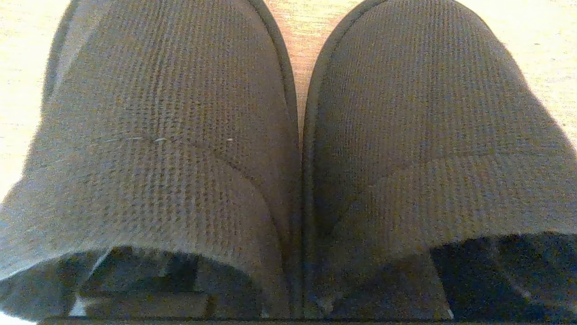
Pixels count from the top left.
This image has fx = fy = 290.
Prompt: So how far away from us is pixel (303, 37) in this picture? No need to be exact.
Response: 15 cm

Prompt: What's the camera depth reading for pixel (307, 45)? No need to be exact.
Response: 15 cm

Prompt: Find the depth of pixel (307, 42). No need to be exact.
Response: 15 cm

Prompt: Need depth of pixel (325, 26) from the camera. No need to be exact.
Response: 15 cm

